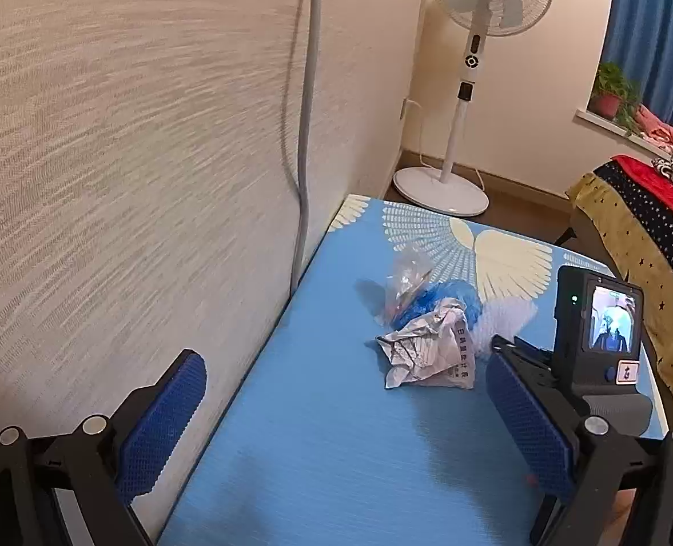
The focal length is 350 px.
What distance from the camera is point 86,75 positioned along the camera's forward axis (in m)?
0.074

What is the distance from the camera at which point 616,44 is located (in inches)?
48.87

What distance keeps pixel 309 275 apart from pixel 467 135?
130.5cm

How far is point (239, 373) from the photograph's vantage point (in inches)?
11.00

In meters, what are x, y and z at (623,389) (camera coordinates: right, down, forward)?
(0.189, 0.082, 0.167)

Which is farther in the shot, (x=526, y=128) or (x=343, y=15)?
(x=526, y=128)

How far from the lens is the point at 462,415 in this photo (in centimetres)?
27.8

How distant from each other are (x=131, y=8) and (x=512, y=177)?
1.656m

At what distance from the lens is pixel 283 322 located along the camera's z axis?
1.100 ft

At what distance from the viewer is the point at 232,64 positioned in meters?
0.147

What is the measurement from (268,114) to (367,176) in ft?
1.774

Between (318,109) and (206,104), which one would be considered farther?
(318,109)

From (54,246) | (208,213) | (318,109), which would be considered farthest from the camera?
(318,109)

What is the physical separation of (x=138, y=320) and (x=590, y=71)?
66.51 inches

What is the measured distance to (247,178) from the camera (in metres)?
0.207

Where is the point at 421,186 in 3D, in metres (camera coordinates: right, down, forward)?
(0.322, -0.329, 1.288)

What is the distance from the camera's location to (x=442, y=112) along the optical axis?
1.349 metres

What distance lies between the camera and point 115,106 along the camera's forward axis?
0.091 meters

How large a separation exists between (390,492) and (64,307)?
9.33 inches

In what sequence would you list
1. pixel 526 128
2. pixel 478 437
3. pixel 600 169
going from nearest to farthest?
pixel 478 437
pixel 600 169
pixel 526 128

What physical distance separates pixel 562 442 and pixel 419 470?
21.0 centimetres

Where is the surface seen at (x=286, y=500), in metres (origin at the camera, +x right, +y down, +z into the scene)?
(-0.036, 0.160, 0.208)

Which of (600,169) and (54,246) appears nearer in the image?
(54,246)
